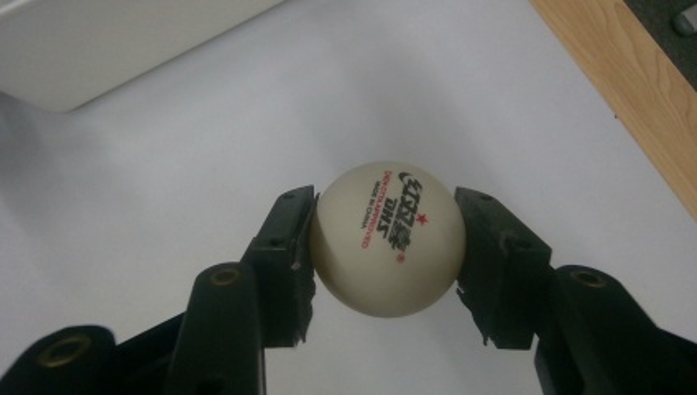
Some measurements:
camera depth of the ball near (387, 239) ... 8 centimetres.
depth at the bin near (106, 41) ... 21 centimetres.
the point at (646, 91) depth ... 31 centimetres.
Euclidean distance the bin near (106, 41) to the ball near (387, 239) ... 23 centimetres.
the point at (521, 216) camera range ... 27 centimetres.
depth to the point at (678, 148) ... 30 centimetres.
true distance the point at (546, 71) to the point at (138, 124) ... 32 centimetres.
